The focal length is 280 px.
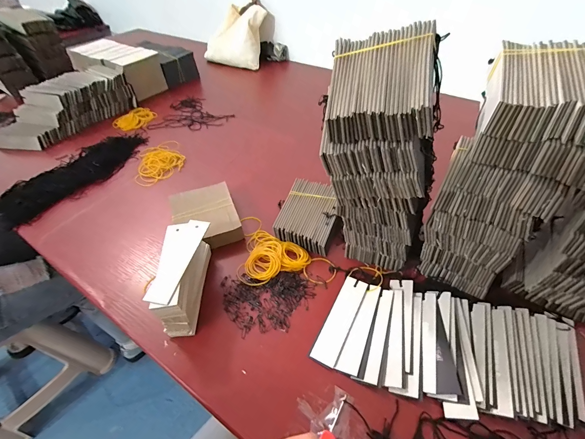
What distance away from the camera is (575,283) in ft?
1.064

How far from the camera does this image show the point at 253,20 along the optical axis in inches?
36.83

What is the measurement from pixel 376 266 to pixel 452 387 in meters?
0.175

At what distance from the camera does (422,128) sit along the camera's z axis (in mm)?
239

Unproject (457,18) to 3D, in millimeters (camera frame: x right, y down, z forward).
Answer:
(595, -725, 1018)

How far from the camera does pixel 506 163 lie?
0.266 metres

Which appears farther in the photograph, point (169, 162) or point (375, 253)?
point (169, 162)

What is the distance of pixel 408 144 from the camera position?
25.7cm

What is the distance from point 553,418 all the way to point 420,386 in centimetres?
13.2

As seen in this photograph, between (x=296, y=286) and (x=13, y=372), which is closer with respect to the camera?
(x=296, y=286)

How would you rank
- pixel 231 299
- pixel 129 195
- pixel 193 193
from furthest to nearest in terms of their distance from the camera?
pixel 129 195, pixel 193 193, pixel 231 299

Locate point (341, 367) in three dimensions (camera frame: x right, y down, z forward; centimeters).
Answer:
(5.9, 18.0, 34.3)

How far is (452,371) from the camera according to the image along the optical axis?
32.3 centimetres

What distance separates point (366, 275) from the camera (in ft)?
1.401

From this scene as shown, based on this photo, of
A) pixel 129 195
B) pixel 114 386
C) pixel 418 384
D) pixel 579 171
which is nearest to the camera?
pixel 579 171

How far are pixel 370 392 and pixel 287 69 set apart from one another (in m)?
1.078

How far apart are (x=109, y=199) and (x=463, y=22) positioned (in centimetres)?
128.5

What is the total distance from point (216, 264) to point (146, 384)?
0.890 m

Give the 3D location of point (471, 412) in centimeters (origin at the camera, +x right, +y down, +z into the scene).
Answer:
(18.8, 20.3, 29.7)

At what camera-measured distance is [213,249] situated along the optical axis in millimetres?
460

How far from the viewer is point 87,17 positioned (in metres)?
1.396

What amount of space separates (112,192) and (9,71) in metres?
0.652

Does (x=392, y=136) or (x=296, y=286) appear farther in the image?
(x=296, y=286)
